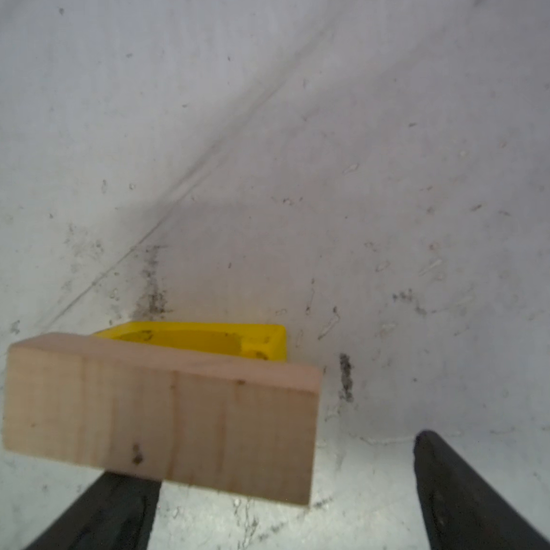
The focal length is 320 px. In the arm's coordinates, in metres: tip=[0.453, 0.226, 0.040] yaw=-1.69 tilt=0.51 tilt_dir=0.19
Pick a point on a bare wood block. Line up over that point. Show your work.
Bare wood block: pixel (156, 412)
Going straight down, the gripper lands at: (279, 449)
Gap right in the picture ≈ -0.023 m
Gap up in the picture ≈ 0.018 m
Picture right, in the arm's axes = (cos(yaw), sin(yaw)) = (cos(-1.69), sin(-1.69)) = (-0.119, -0.993)
Picture up, in the arm's axes = (-sin(yaw), cos(yaw)) = (0.993, -0.119)
Move = gap right × picture right + gap up × picture up = -0.023 × (-0.119, -0.993) + 0.018 × (0.993, -0.119) = (0.021, 0.021) m
Goal = tip + move = (0.453, 0.226) + (0.021, 0.021) = (0.474, 0.247) m
Length of the move = √(0.021² + 0.021²) = 0.030 m
Lined up to begin with (within 0.02 m)? 0.030 ≥ 0.02, so no
